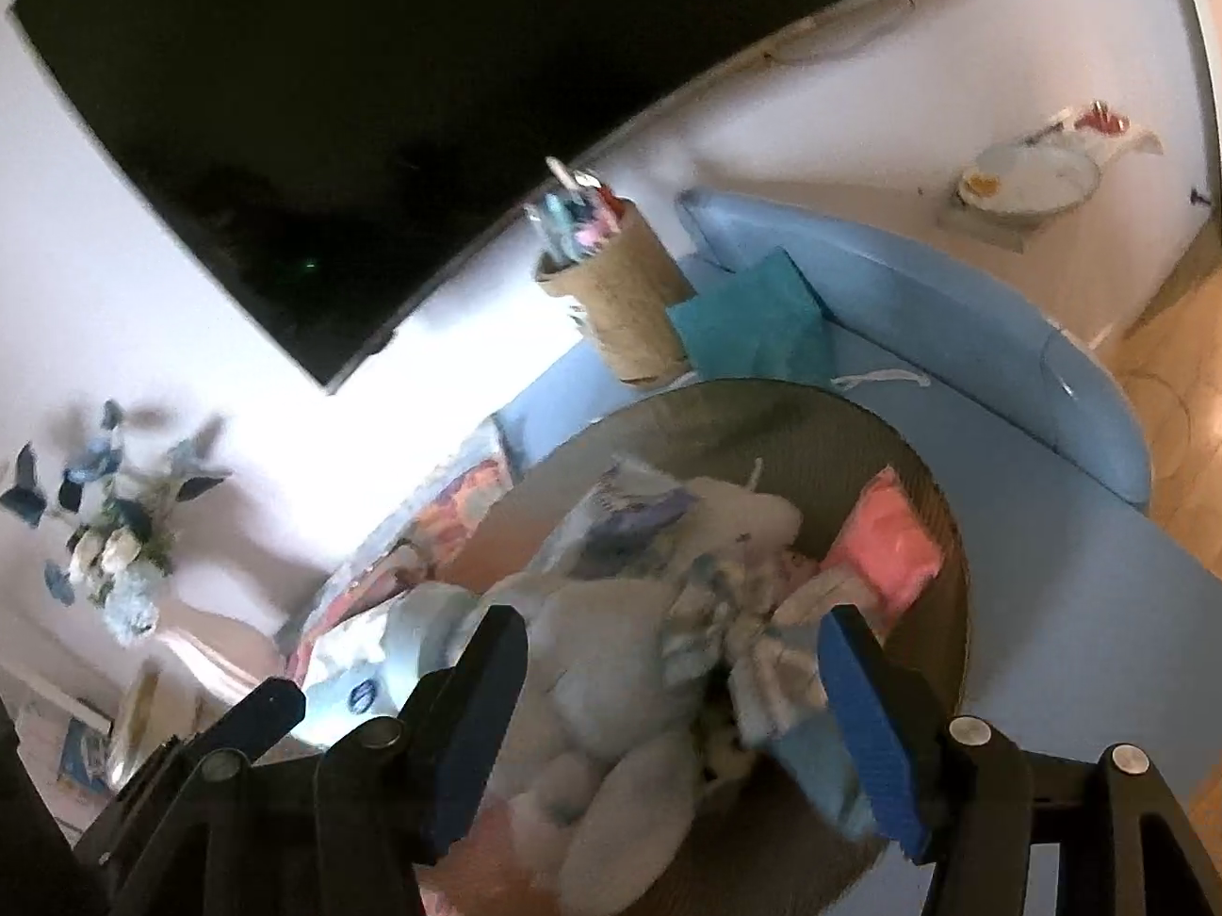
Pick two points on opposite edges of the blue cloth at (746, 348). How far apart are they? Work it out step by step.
Real span ≈ 10.3 cm
Edge pixels: (699, 374), (820, 308)
Apparent span = √((820 - 699)² + (374 - 308)²) = 138 px
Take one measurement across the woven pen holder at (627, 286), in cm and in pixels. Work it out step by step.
Real span ≈ 9.2 cm
Edge pixels: (584, 334), (678, 268)
Apparent span = √((678 - 584)² + (334 - 268)²) = 115 px
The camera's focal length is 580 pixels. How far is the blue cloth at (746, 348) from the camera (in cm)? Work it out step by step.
Depth = focal length · real span / apparent span = 580 · 10.3 / 138 = 43.3 cm
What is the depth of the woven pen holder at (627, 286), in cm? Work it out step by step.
Depth = focal length · real span / apparent span = 580 · 9.2 / 115 = 46.4 cm
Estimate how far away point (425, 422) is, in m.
0.624
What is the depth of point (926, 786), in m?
0.063
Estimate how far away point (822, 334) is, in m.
0.405
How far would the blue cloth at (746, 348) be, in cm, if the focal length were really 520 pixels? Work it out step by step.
Depth = focal length · real span / apparent span = 520 · 10.3 / 138 = 38.8 cm
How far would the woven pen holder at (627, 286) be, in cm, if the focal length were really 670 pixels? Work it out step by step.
Depth = focal length · real span / apparent span = 670 · 9.2 / 115 = 53.6 cm
